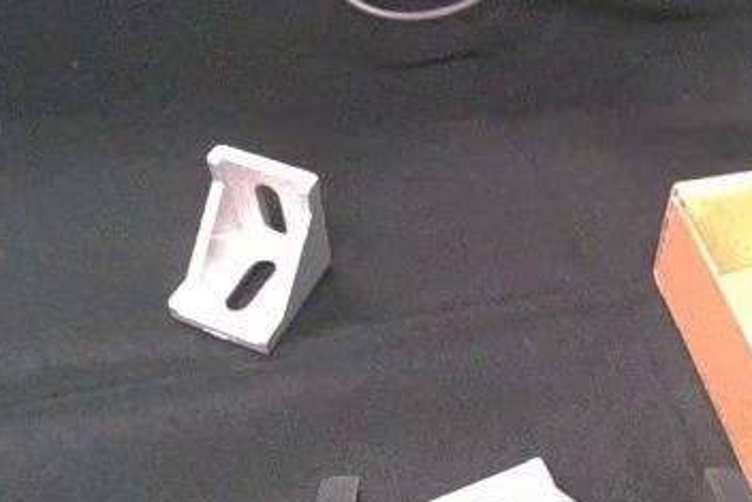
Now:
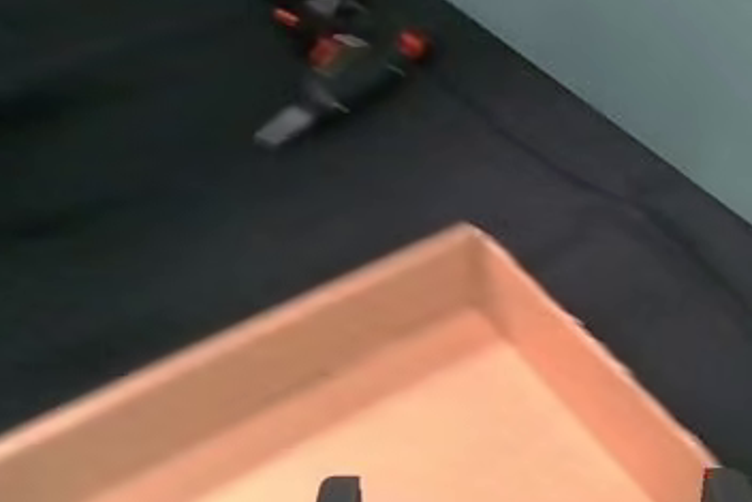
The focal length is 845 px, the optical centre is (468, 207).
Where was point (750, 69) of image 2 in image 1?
out of view
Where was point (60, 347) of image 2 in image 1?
[712, 125]
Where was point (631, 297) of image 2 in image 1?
out of view
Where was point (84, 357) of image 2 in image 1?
[738, 140]
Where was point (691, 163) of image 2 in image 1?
out of view
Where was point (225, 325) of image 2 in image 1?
out of view
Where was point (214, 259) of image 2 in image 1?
out of view
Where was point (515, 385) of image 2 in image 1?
out of view
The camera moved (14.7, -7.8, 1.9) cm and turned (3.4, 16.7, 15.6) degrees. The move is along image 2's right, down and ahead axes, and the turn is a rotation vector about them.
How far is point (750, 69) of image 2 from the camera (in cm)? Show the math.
Match in image 1: out of view, so can't triangulate
Depth ≈ 70.5 cm
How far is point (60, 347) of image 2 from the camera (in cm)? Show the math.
Match in image 1: (712, 125)
Lens distortion: small
With the camera's turn undone = (712, 125) rotated by (-3.4, -16.7, -15.6) degrees = (439, 150)
Disparity in x = 439 - 60 = 379 px
Pixels from centre = 439 - 468 = -29 px
Depth = (focal length × move right - pixels from centre × move ahead) / disparity = (845 × 14.7 - (-29) × 1.9) / 379 = (12421.5 - (-55.1)) / 379 = 12476.6 / 379 = 32.9 cm
